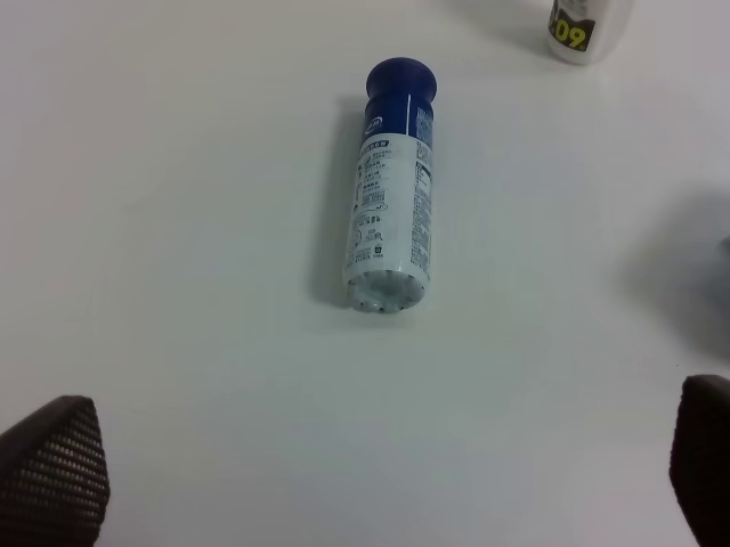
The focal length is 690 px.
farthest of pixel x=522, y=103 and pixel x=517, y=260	pixel x=522, y=103
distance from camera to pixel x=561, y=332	16.1 inches
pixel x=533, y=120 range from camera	19.7 inches
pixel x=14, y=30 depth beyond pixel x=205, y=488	7.3 inches
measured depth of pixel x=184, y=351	15.6 inches
